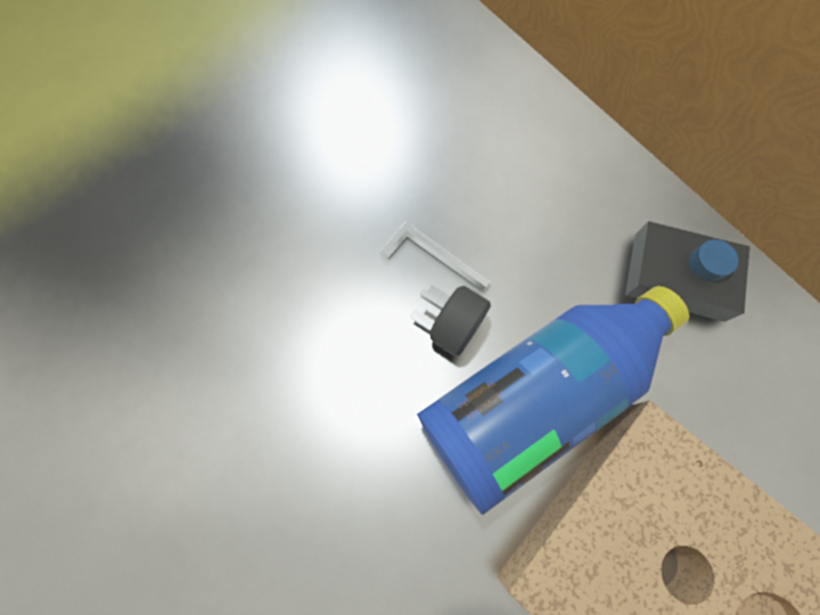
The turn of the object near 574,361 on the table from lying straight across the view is 34°.
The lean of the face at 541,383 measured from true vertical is 78°.
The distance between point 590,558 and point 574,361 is 11cm.
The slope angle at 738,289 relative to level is 0°.
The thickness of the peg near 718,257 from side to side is 3cm.
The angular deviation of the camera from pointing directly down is 18°.
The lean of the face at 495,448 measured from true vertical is 79°.
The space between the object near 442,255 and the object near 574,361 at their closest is 5cm.
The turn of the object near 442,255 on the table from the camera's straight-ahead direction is 51°.
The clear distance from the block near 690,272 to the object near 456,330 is 11cm.
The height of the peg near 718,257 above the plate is 1cm.
